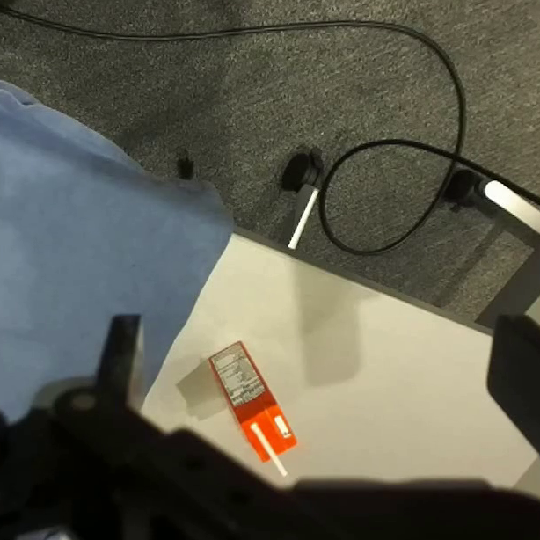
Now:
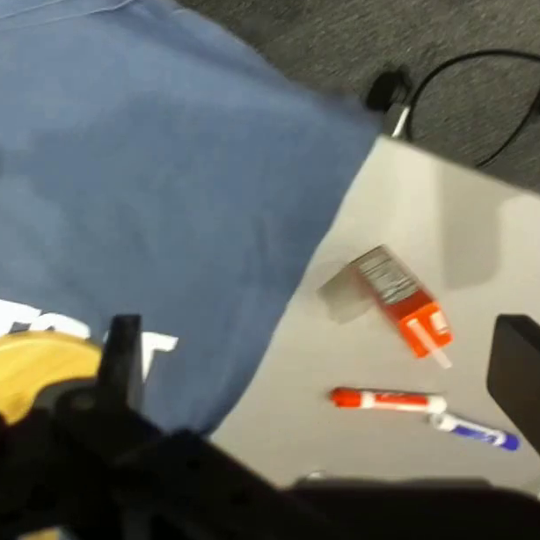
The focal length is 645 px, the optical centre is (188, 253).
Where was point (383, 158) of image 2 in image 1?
[239, 256]
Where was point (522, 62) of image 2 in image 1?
[427, 152]
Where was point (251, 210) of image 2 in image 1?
[104, 304]
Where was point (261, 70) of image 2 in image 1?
[116, 167]
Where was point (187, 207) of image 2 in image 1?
[36, 300]
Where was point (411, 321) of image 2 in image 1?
[252, 425]
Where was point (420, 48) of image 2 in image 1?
[333, 133]
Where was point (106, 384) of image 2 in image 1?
on the gripper
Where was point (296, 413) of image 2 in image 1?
hidden
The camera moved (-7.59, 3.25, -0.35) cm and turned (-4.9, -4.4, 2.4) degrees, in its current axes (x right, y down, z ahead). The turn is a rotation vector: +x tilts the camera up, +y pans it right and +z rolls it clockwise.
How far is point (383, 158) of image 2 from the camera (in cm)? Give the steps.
Same point in image 1: (239, 256)
Lens distortion: small
Without the rotation = (239, 256) rotated by (4.9, 4.4, -2.4) degrees = (288, 197)
Shift in x = 288 - 383 = -95 px
Pixels from centre = 288 - 188 = 100 px
Depth = (focal length * move right - pixels from centre * move ahead) / shift = (645 * (-7.59) - 100 * (-0.35)) / (-95) = (-4895.55 - (-35)) / (-95) = -4860.55 / (-95) = 51.2 cm
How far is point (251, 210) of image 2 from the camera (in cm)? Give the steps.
Same point in image 1: (104, 304)
Lens distortion: small
Without the rotation = (104, 304) rotated by (4.9, 4.4, -2.4) degrees = (155, 251)
Shift in x = 155 - 251 = -96 px
Pixels from centre = 155 - 188 = -33 px
Depth = (focal length * move right - pixels from centre * move ahead) / shift = (645 * (-7.59) - (-33) * (-0.35)) / (-96) = (-4895.55 - 11.55) / (-96) = -4907.1 / (-96) = 51.1 cm
